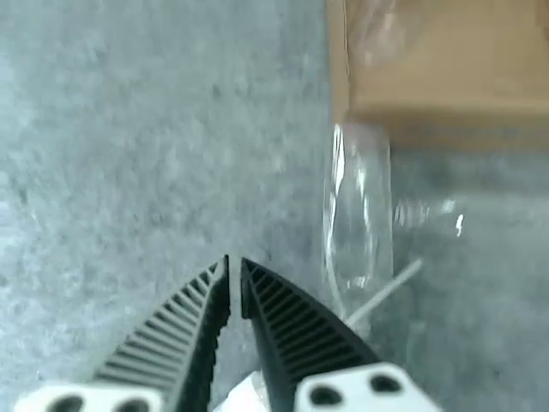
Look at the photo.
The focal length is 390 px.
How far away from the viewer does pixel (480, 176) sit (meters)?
approximately 0.229 m
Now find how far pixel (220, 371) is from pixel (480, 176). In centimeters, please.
approximately 18.4 cm
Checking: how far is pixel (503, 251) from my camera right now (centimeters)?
approximately 21.7 cm
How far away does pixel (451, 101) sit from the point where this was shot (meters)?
approximately 0.233 m
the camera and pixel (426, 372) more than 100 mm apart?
yes
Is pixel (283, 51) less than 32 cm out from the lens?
yes
